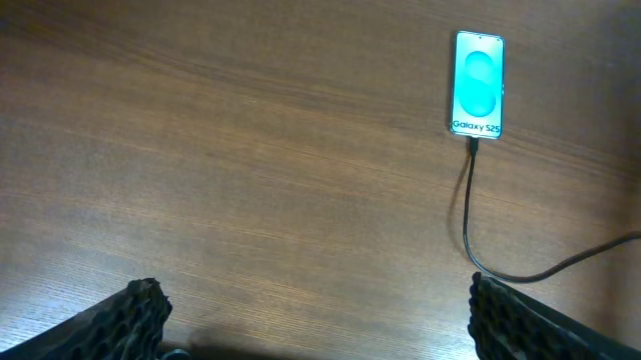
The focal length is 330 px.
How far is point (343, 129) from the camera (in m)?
0.417
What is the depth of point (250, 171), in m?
0.399
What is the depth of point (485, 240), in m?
0.417
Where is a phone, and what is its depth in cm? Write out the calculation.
Position in the image: (479, 50)
Edges: (452, 83), (502, 86)
Apparent size = sqrt((502 - 452)^2 + (86 - 83)^2) = 50 px
Real size: about 7.0 cm
Distance = focal length * real size / apparent size = 330 * 7.0 / 50 = 46.2 cm
